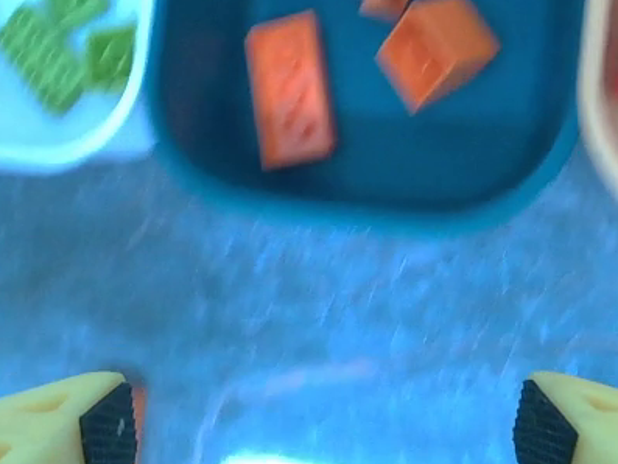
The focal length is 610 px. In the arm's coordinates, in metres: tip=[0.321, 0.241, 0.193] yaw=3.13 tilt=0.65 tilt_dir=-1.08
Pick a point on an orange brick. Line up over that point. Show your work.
Orange brick: at (287, 63)
Going straight down, the gripper lands at: (468, 295)
Error right in the picture ≈ -0.077 m
Error up in the picture ≈ 0.104 m
Picture right, in the arm's axes = (cos(yaw), sin(yaw)) = (cos(3.13), sin(3.13)) = (-1.000, 0.012)
Picture up, in the arm's axes = (-sin(yaw), cos(yaw)) = (-0.012, -1.000)
Move = error right × picture right + error up × picture up = -0.077 × (-1.000, 0.012) + 0.104 × (-0.012, -1.000) = (0.076, -0.105) m
Goal = tip + move = (0.321, 0.241) + (0.076, -0.105) = (0.397, 0.136) m
Distance to move = √(0.076² + (-0.105)²) = 0.130 m
Lined up before the move (within 0.02 m)? 0.130 ≥ 0.02, so no
